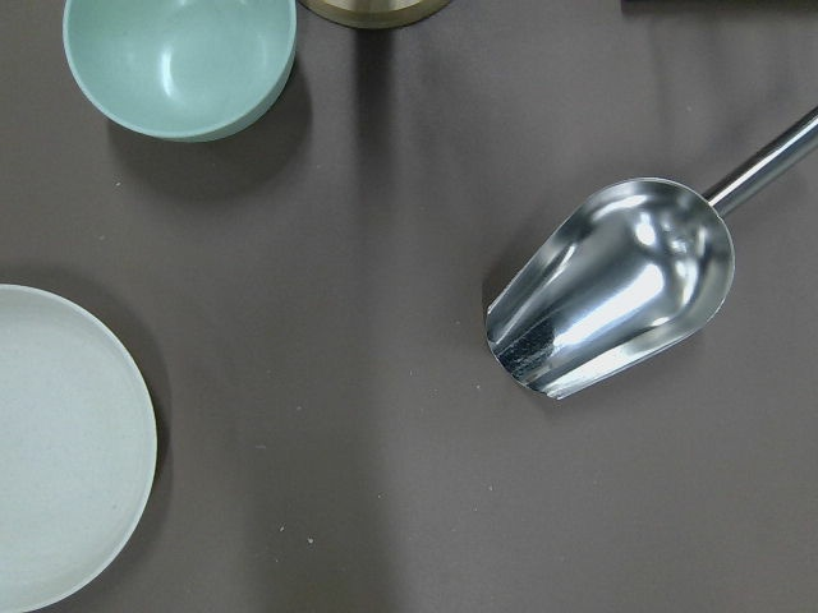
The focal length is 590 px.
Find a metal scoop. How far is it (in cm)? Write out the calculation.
Location: (615, 287)
Edges: (629, 180), (703, 326)
Span in the image = √((703 - 629)² + (326 - 180)²) = 164 px
True span ≈ 9.4 cm
Distance from the camera = focal length × true span / span in the image = 590 × 9.4 / 164 = 33.8 cm
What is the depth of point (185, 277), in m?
0.383
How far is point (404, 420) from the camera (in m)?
0.373
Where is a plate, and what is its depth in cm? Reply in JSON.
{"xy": [51, 447], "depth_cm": 37.6}
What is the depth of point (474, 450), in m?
0.371
